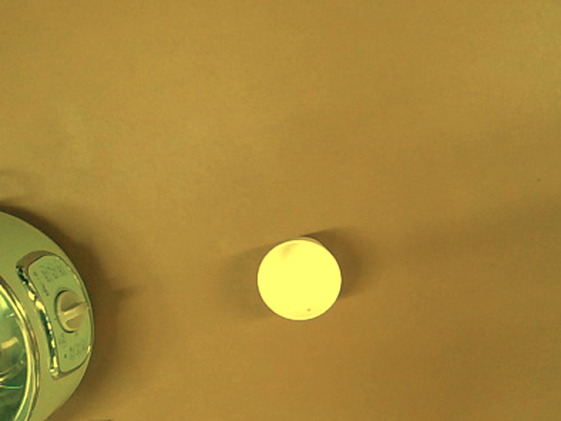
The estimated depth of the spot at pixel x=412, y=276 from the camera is 586 mm.
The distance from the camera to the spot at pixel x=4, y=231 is 549 mm.
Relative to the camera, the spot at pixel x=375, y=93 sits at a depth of 570 mm.
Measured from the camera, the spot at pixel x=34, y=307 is 509 mm away.
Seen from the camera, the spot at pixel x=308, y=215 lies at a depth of 589 mm.
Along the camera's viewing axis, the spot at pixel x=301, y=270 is 522 mm out.
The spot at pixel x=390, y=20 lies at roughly 561 mm from the camera.
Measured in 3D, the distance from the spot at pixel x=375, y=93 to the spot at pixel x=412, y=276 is 197 mm.
